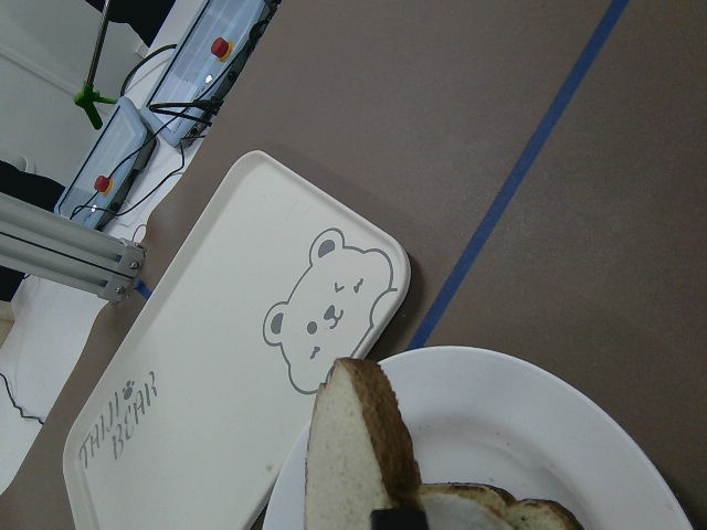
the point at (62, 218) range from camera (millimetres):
520
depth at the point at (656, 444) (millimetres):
221
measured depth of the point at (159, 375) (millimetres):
480
